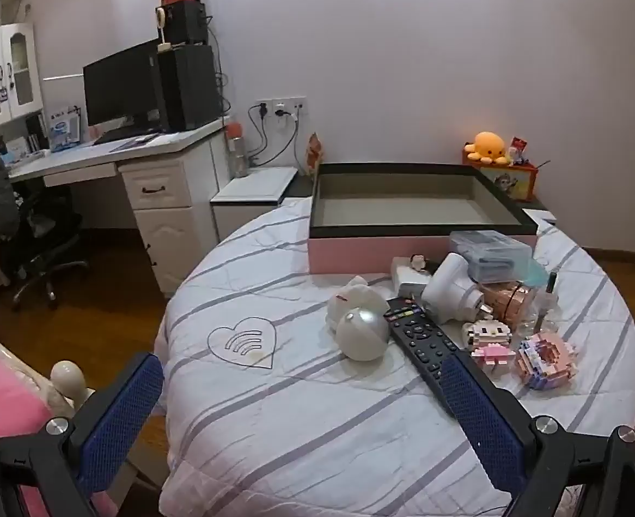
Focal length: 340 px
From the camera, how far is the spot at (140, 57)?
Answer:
Maybe 124.5 centimeters.
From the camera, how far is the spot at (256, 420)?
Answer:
Maybe 22.7 centimeters.
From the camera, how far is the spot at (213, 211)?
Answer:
Maybe 138.4 centimeters.
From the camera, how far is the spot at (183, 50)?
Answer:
Maybe 108.6 centimeters.
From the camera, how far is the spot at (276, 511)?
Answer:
Maybe 17.7 centimeters.
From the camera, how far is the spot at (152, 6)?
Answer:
Maybe 122.1 centimeters.
